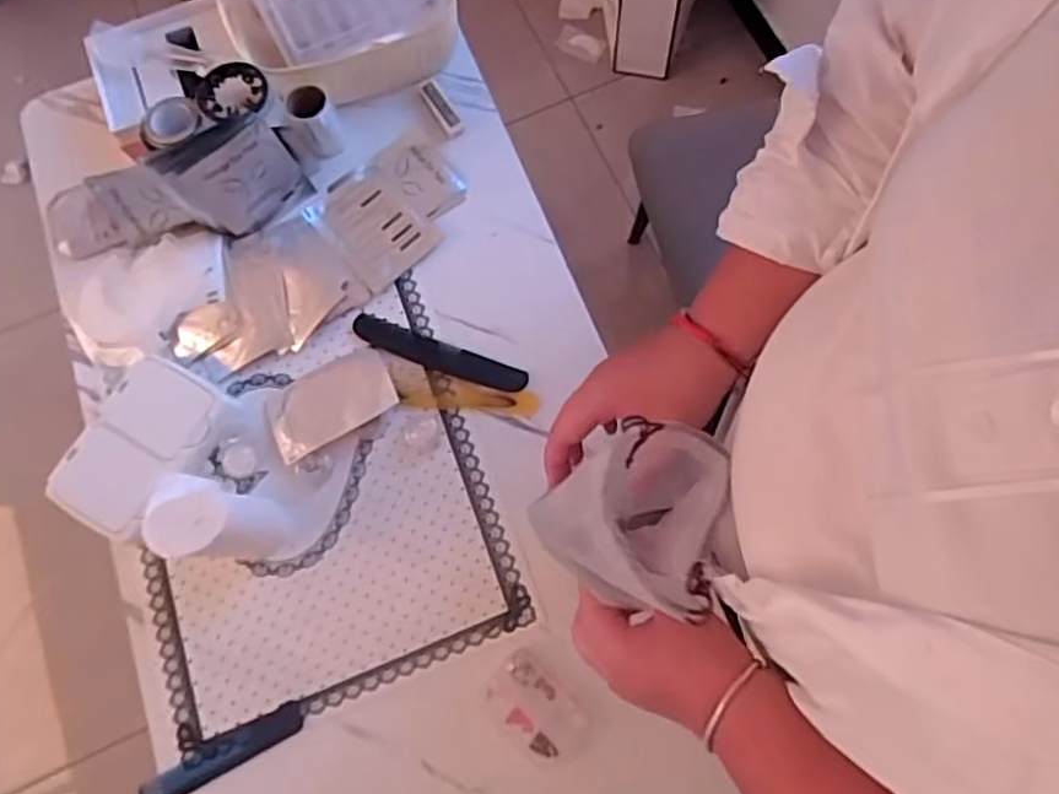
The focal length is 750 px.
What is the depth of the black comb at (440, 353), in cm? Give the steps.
Edge pixels: (352, 324), (526, 389)
Physical size ≈ 16.8 cm
Apparent size = √((526 − 352)² + (389 − 324)²) = 186 px
Depth = focal length × physical size ÷ apparent size = 750 × 16.8 ÷ 186 = 67.7 cm
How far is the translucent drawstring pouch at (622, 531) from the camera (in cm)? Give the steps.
Edge pixels: (530, 518), (732, 518)
Physical size ≈ 12.7 cm
Apparent size = 732 − 530 = 202 px
Depth = focal length × physical size ÷ apparent size = 750 × 12.7 ÷ 202 = 47.2 cm
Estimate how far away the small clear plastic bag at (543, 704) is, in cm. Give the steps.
Edge pixels: (498, 667), (573, 751)
Physical size ≈ 8.7 cm
Apparent size = √((573 − 498)² + (751 − 667)²) = 113 px
Depth = focal length × physical size ÷ apparent size = 750 × 8.7 ÷ 113 = 57.7 cm
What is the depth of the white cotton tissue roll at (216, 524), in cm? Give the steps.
Edge pixels: (140, 526), (292, 526)
Physical size ≈ 11.5 cm
Apparent size = 292 − 140 = 152 px
Depth = focal length × physical size ÷ apparent size = 750 × 11.5 ÷ 152 = 56.7 cm
